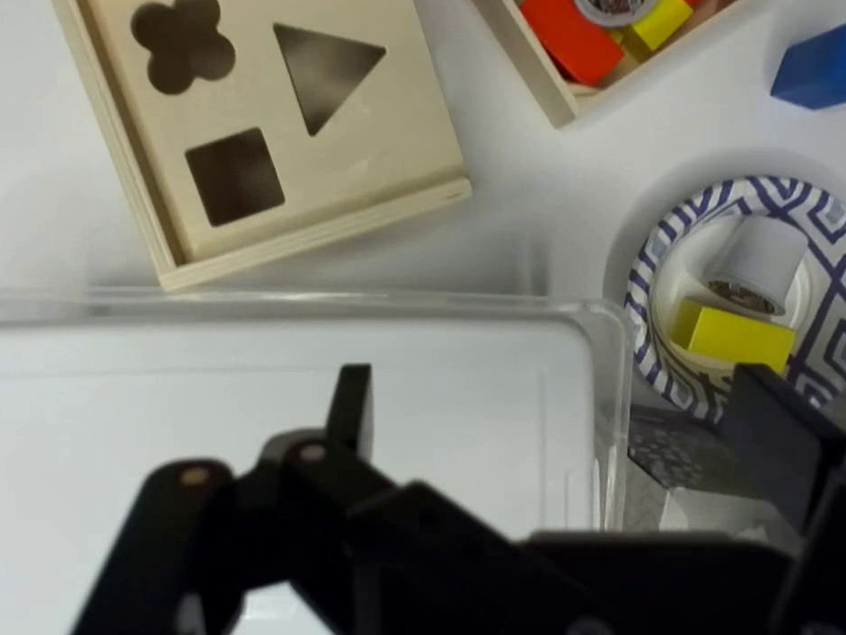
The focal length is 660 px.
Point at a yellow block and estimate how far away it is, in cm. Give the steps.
Position in the image: (719, 335)
Edges: (726, 360), (738, 315)
Size in pixels = √((738 − 726)² + (360 − 315)²) = 47 px
Actual size ≈ 2.8 cm
Distance from the camera = focal length × actual size / size in pixels = 660 × 2.8 / 47 = 39.3 cm
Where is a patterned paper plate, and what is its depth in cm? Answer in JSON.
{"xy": [839, 310], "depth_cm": 38.4}
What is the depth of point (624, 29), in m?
0.35
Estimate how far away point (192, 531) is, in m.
0.10
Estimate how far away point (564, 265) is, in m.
0.39
